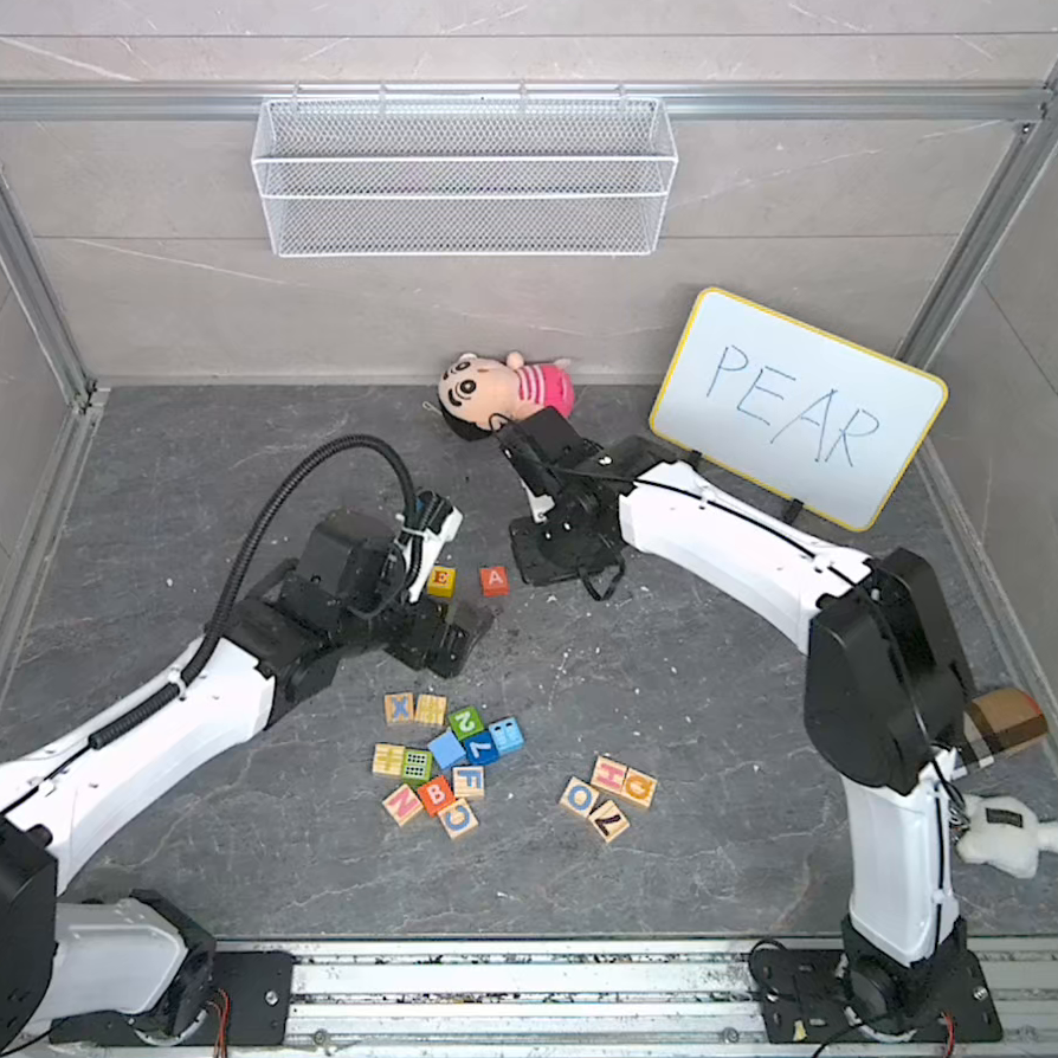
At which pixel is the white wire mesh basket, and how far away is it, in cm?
(327, 192), 95.5 cm
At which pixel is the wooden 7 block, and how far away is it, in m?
(608, 820), 0.837 m
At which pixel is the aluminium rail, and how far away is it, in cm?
(1056, 993), 76.8 cm
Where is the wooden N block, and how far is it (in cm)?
(405, 804), 84.9 cm
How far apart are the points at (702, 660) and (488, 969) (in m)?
0.384
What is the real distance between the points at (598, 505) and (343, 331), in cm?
63.0
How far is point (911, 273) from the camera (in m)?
1.131
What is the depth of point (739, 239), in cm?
108.5
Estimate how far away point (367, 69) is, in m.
0.921
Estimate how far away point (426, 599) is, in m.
0.736
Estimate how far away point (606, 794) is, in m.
0.859
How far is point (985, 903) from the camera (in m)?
0.809
